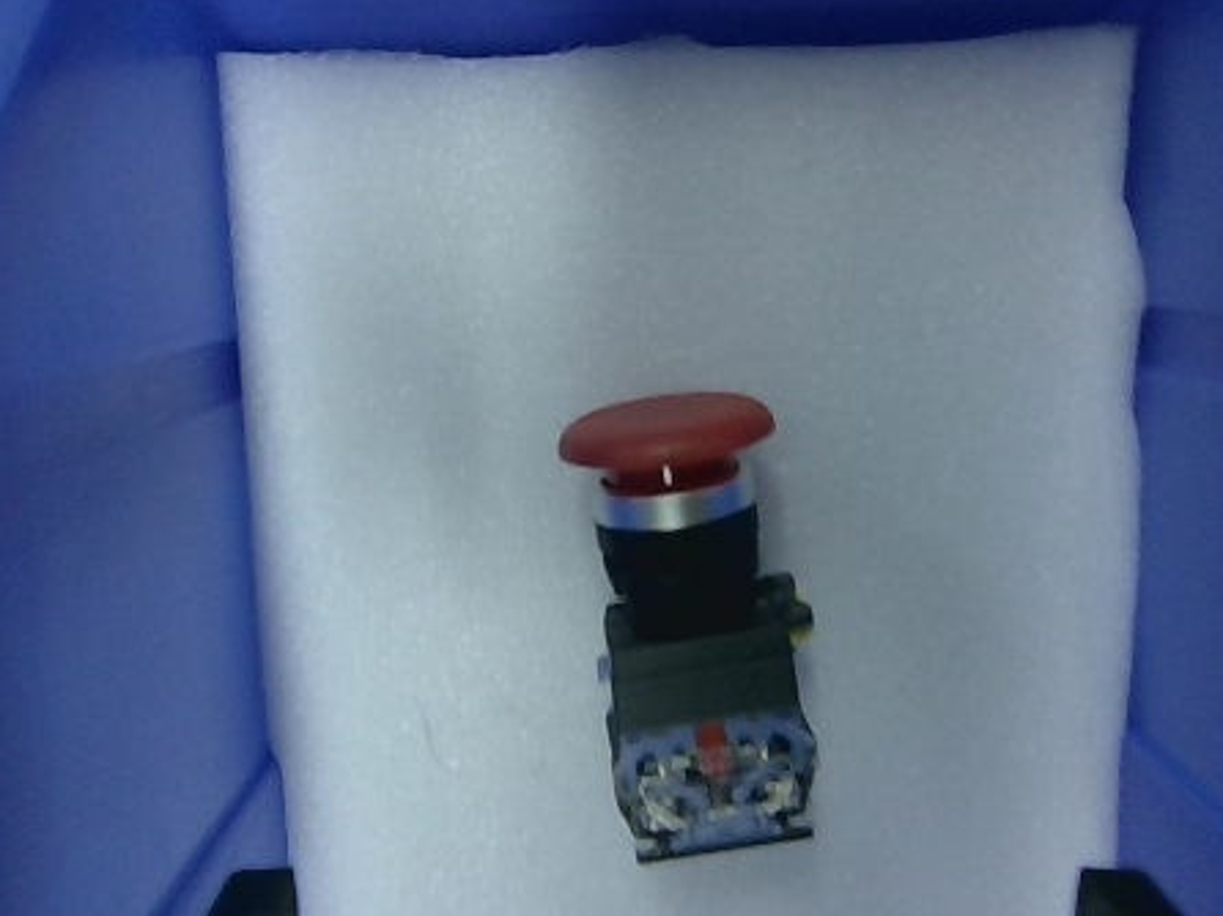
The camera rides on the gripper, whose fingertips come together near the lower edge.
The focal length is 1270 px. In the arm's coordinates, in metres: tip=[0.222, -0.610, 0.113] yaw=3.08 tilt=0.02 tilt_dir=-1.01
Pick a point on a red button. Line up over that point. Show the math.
Red button: pixel (656, 445)
Spot straight below the gripper: (677, 731)
Error right in the picture: about -0.003 m
Error up in the picture: about 0.052 m
Picture right, in the arm's axes = (cos(yaw), sin(yaw)) = (cos(3.08), sin(3.08)) = (-0.998, 0.062)
Picture up, in the arm's axes = (-sin(yaw), cos(yaw)) = (-0.062, -0.998)
Move = error right * picture right + error up * picture up = -0.003 * (-0.998, 0.062) + 0.052 * (-0.062, -0.998) = (0.000, -0.052) m
New position = tip + move = (0.222, -0.610) + (0.000, -0.052) = (0.222, -0.662) m
Distance to move = sqrt(0.000^2 + (-0.052)^2) = 0.052 m
Lined up before moving (within 0.02 m)? 0.052 >= 0.02, so no
